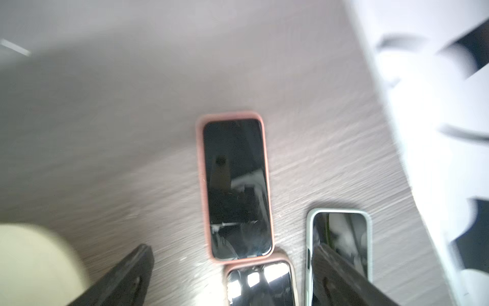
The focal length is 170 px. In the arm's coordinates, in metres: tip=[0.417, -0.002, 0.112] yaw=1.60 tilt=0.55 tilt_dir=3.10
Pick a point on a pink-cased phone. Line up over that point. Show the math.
Pink-cased phone: pixel (234, 185)
Where the gripper would land: (235, 210)
Gap right in the picture ≈ -0.001 m
Gap up in the picture ≈ 0.026 m
Picture right, in the arm's axes = (cos(yaw), sin(yaw)) = (cos(1.60), sin(1.60)) = (-0.029, 1.000)
Picture up, in the arm's axes = (-sin(yaw), cos(yaw)) = (-1.000, -0.029)
Move = gap right · picture right + gap up · picture up = -0.001 · (-0.029, 1.000) + 0.026 · (-1.000, -0.029) = (-0.026, -0.002) m
Target = tip + move = (0.417, -0.002) + (-0.026, -0.002) = (0.391, -0.004) m
Distance to move = √((-0.026)² + (-0.002)²) = 0.026 m
Lined up before the move (within 0.02 m)? 0.026 ≥ 0.02, so no
